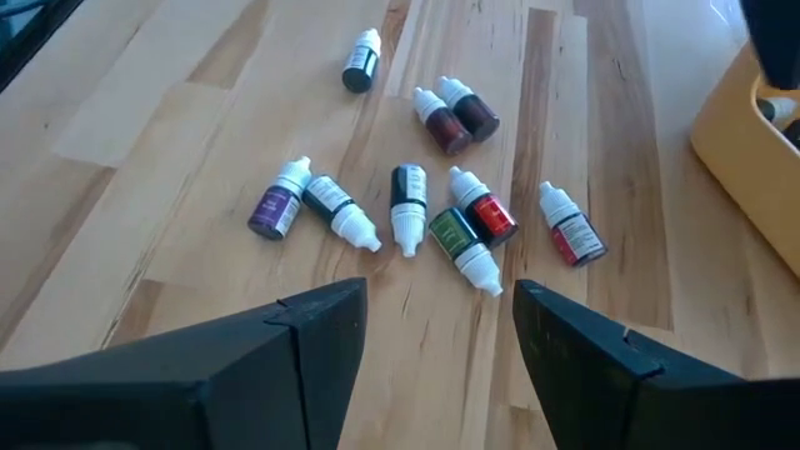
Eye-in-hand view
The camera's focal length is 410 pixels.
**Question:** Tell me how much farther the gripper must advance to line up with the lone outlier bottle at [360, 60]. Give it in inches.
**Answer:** 6.8 inches

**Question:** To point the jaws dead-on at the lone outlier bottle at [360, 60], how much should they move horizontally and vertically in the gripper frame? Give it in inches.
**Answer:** 1.6 inches to the left, 2.5 inches up

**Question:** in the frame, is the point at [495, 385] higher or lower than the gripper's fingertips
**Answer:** lower

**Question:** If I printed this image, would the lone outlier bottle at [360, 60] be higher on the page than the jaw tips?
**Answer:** yes

